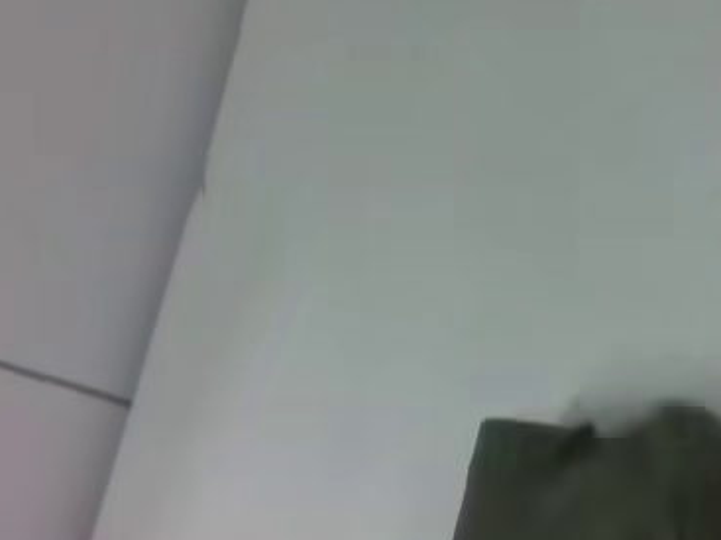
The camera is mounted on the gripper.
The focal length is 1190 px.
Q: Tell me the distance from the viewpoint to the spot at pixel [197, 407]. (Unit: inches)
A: 27.9 inches
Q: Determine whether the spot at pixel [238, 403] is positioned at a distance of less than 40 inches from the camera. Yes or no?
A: yes
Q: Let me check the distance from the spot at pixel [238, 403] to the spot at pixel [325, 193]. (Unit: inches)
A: 4.9 inches
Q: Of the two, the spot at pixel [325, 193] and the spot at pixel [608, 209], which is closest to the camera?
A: the spot at pixel [608, 209]
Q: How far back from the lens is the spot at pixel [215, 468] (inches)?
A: 25.9 inches
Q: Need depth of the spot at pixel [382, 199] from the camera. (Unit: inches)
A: 23.1 inches
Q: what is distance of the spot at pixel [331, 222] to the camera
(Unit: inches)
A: 25.0 inches
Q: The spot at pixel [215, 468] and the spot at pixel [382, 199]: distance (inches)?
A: 7.2 inches
